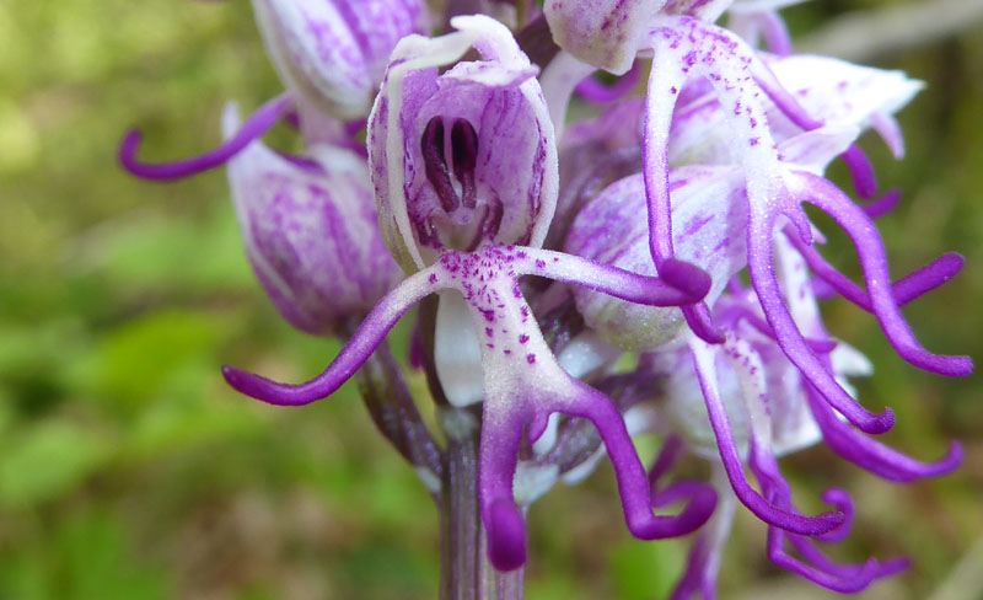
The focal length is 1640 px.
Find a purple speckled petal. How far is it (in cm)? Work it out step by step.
Location: (758, 173)
Edge pixels: (666, 19), (861, 428)
Size in the image = √((861 - 666)² + (428 - 19)²) = 453 px
Actual size ≈ 1.8 cm
Depth = focal length · actual size / size in the image = 1640 · 1.8 / 453 = 6.5 cm
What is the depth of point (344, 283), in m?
0.073
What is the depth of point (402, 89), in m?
0.062
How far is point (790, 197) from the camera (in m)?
0.065
